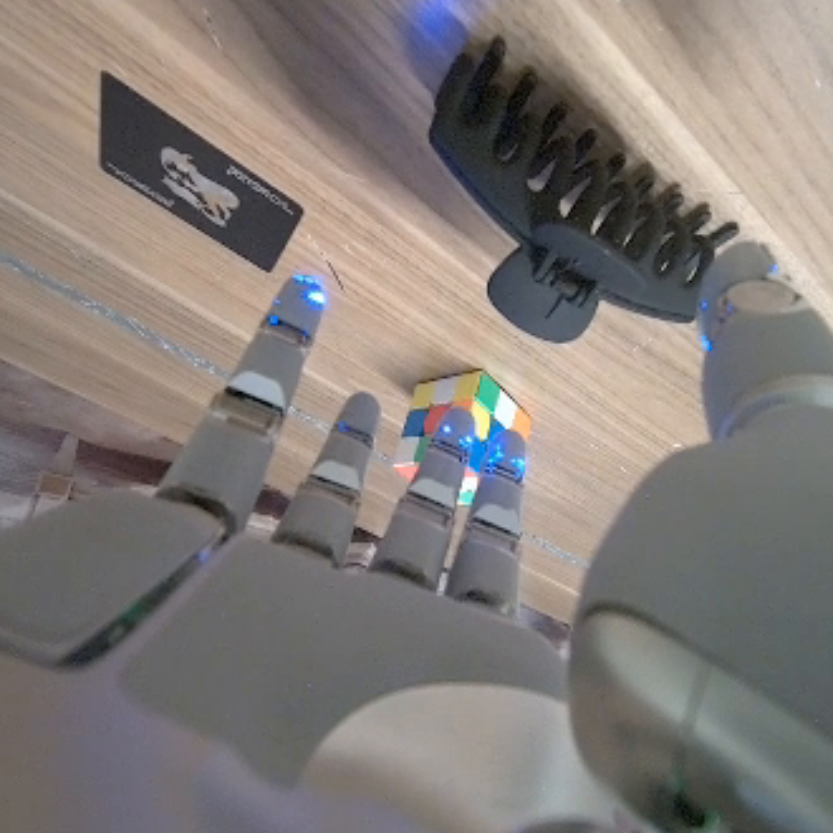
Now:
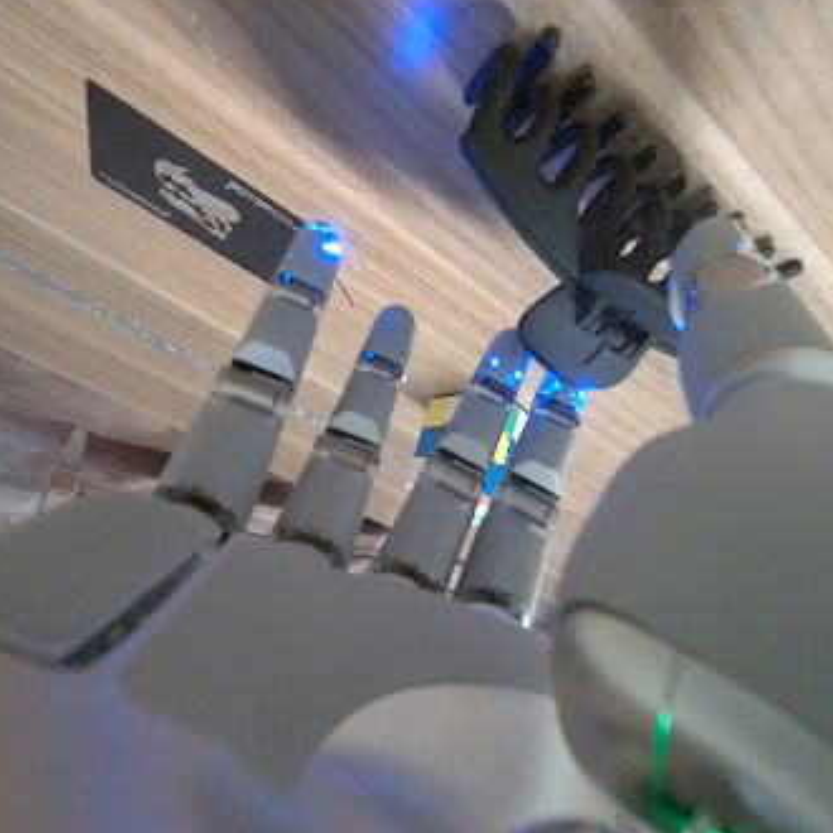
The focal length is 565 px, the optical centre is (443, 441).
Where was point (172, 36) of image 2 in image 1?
[184, 28]
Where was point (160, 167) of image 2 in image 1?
[165, 155]
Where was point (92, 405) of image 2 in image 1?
[83, 413]
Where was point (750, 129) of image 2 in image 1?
[687, 98]
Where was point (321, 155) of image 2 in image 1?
[316, 137]
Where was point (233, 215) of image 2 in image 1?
[232, 201]
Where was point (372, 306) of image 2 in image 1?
[362, 290]
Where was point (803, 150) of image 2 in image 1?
[732, 115]
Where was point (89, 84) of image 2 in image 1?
[104, 76]
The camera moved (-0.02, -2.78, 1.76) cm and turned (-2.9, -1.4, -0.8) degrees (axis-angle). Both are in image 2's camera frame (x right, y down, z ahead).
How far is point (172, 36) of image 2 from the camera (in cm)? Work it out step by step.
Match in image 1: (184, 28)
Lens distortion: small, but non-square pixels can throw off triangulation
Depth by eye: about 17.0 cm
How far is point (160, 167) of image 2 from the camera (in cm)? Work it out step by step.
Match in image 1: (165, 155)
Lens distortion: small, but non-square pixels can throw off triangulation
Depth by eye: about 22.6 cm
